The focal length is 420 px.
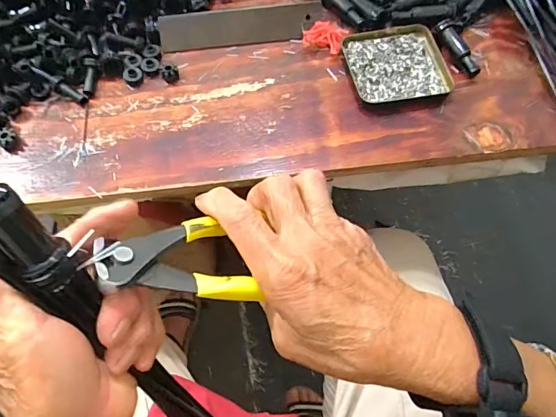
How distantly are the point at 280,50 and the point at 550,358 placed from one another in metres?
0.372

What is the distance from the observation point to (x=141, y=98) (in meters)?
0.435

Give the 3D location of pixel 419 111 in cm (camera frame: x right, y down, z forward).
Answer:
(13.9, -9.6, 41.9)

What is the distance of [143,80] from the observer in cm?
44.4

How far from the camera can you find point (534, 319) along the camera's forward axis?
1.133 meters

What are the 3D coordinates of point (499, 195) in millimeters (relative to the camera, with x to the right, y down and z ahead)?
(596, -34, 1143)

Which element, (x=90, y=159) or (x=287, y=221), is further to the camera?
(x=90, y=159)

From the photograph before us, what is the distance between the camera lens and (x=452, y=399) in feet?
0.706

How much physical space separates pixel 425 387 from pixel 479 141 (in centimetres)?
27.0

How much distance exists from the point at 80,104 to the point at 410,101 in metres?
0.334

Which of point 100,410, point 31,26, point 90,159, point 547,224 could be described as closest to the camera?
point 100,410

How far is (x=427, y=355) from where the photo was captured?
0.215m

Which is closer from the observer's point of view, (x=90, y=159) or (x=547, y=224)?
(x=90, y=159)

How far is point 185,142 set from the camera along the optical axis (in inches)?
16.16

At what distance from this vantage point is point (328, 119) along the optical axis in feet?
1.370

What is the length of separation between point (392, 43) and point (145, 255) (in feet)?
1.188

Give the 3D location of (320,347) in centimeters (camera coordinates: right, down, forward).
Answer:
(2.2, 7.2, 22.1)

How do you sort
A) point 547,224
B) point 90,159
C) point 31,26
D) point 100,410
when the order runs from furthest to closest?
point 547,224
point 31,26
point 90,159
point 100,410

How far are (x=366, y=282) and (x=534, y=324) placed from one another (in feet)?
3.777

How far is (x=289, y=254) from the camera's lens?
0.734ft

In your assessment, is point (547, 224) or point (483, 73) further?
point (547, 224)

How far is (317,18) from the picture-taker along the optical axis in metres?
0.461

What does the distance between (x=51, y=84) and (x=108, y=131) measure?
0.274 feet
